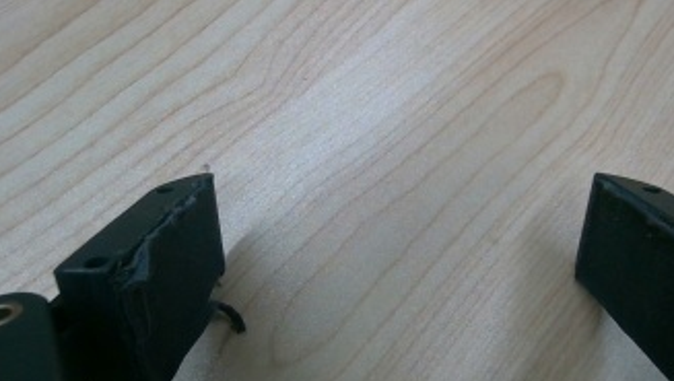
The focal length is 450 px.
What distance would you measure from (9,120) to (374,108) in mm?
95

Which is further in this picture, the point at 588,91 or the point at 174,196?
the point at 588,91

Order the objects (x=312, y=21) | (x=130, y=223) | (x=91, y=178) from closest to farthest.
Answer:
(x=130, y=223) → (x=91, y=178) → (x=312, y=21)

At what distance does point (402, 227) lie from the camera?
0.336 ft

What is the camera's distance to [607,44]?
0.12m

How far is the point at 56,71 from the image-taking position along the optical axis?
0.425 ft

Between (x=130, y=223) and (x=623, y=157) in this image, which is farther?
(x=623, y=157)

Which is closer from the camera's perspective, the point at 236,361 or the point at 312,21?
the point at 236,361

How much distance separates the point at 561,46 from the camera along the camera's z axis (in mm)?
125

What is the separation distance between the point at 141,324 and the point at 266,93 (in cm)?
7.5

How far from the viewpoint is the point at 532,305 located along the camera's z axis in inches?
3.64

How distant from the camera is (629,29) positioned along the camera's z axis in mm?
127

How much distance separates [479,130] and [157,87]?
0.284 ft

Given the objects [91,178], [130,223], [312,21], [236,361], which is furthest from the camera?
[312,21]

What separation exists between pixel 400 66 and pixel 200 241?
7.4 cm

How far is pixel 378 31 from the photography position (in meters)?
0.13

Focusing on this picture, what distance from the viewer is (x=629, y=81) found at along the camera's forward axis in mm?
118

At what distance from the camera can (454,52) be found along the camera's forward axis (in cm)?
12.6

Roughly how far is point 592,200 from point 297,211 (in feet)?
0.21

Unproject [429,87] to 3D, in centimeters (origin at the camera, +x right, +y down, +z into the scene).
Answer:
(2.5, -2.8, 12.0)

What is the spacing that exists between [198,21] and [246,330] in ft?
0.30

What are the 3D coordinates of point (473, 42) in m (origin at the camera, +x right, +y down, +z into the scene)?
(0.039, -0.042, 0.127)

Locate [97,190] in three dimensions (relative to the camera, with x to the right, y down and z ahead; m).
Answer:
(-0.057, 0.000, 0.111)
